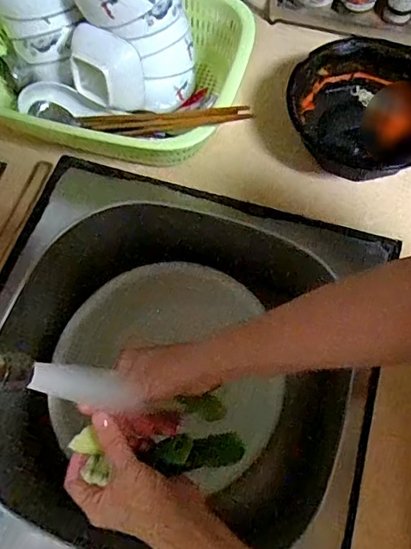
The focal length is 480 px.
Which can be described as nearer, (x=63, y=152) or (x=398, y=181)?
(x=398, y=181)

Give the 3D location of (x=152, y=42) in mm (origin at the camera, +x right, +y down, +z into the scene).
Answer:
(-61, -273, 552)

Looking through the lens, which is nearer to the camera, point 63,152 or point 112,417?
point 112,417

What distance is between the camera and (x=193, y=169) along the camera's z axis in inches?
23.29

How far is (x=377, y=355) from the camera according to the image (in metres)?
0.378

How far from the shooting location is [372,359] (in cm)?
38.3

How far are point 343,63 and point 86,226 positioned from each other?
1.278 ft

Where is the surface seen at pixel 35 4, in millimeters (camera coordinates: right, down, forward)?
(-199, -320, 566)

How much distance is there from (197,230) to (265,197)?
0.327 feet

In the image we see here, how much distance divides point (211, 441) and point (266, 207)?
0.879ft

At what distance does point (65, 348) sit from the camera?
70.0 cm

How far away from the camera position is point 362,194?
572 mm

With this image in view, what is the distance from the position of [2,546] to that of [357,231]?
1.557ft

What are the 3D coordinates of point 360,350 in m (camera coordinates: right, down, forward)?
(0.124, 0.059, 0.381)

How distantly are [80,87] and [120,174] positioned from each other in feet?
0.370

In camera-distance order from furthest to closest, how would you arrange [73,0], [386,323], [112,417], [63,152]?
[63,152]
[73,0]
[112,417]
[386,323]

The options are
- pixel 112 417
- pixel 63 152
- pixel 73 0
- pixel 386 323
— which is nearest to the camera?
pixel 386 323

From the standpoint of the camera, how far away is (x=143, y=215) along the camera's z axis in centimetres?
61.4

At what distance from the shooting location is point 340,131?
1.964 ft

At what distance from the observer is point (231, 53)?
0.642m

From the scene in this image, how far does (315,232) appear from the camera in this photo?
564 mm

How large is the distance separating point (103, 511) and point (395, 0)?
0.703 m
